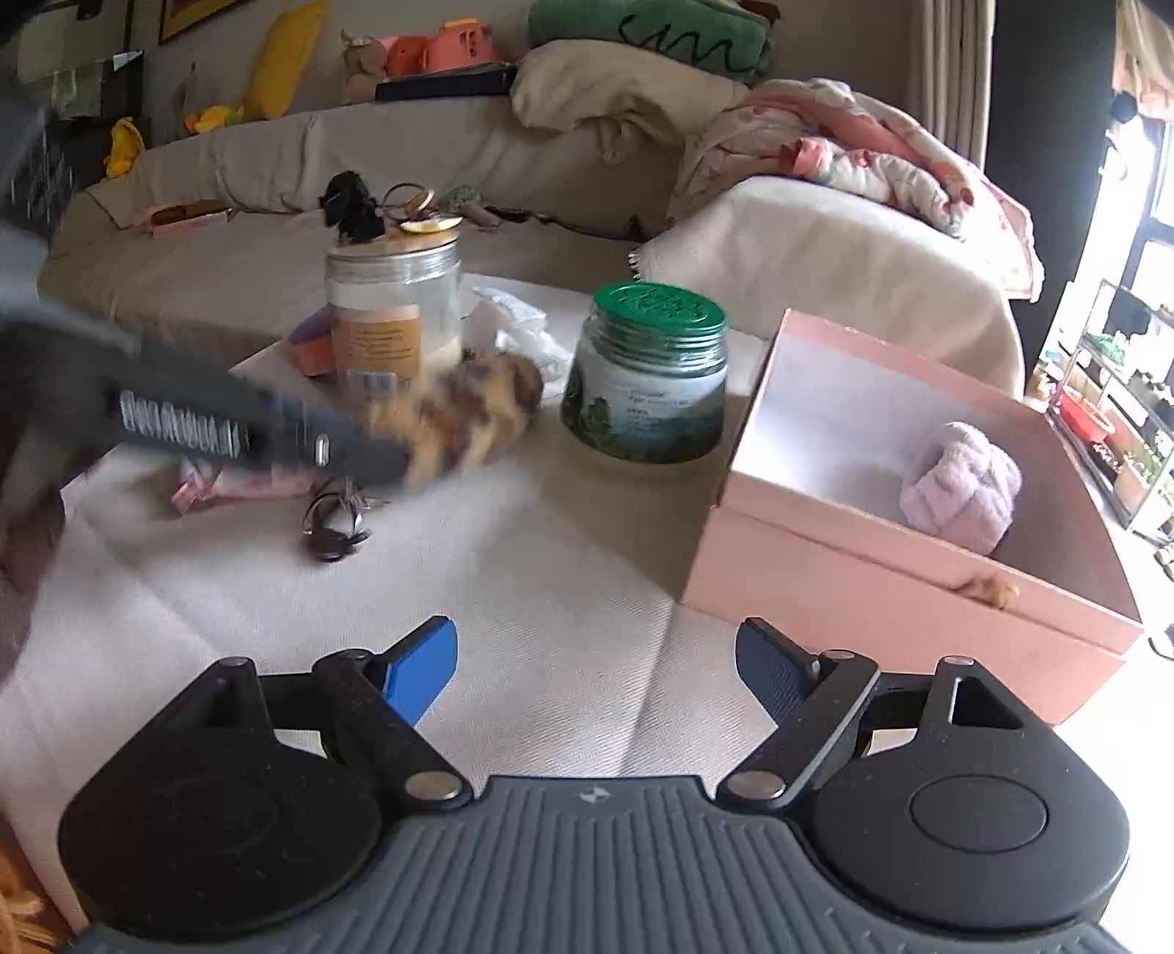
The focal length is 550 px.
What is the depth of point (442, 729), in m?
0.168
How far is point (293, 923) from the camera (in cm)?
3.2
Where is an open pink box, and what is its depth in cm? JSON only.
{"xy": [880, 588], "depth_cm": 17.3}
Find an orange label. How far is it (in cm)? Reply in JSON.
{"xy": [393, 316], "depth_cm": 25.0}
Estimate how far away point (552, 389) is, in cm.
33.3
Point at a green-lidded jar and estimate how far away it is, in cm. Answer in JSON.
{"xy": [648, 374], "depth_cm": 24.2}
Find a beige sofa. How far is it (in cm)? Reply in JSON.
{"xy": [241, 191], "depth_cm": 114.1}
